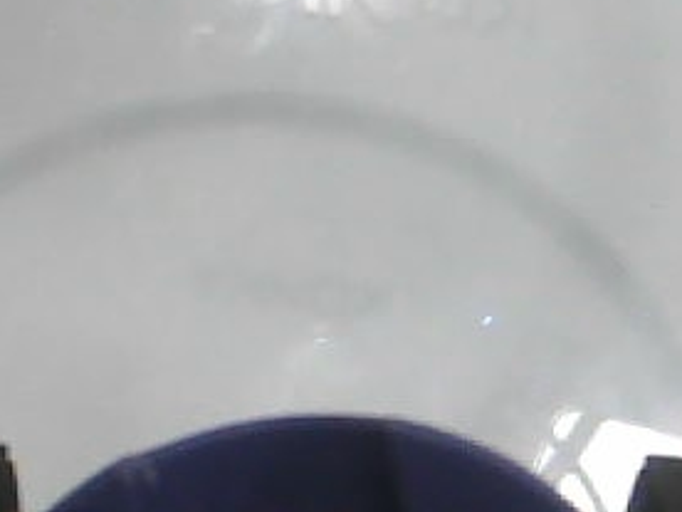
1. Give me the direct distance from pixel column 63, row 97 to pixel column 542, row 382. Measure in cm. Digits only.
9.6
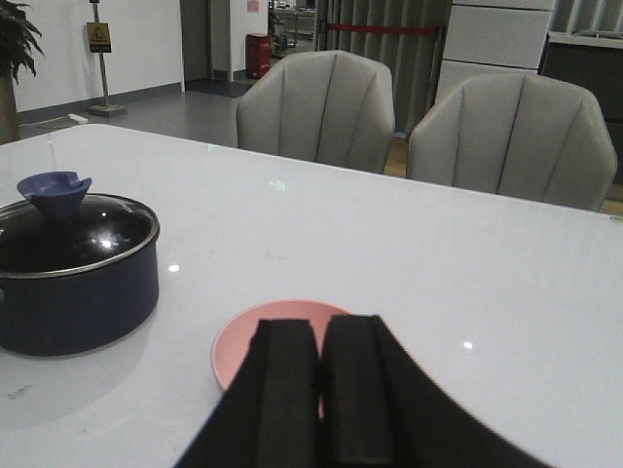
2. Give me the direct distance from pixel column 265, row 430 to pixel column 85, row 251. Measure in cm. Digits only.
39.6
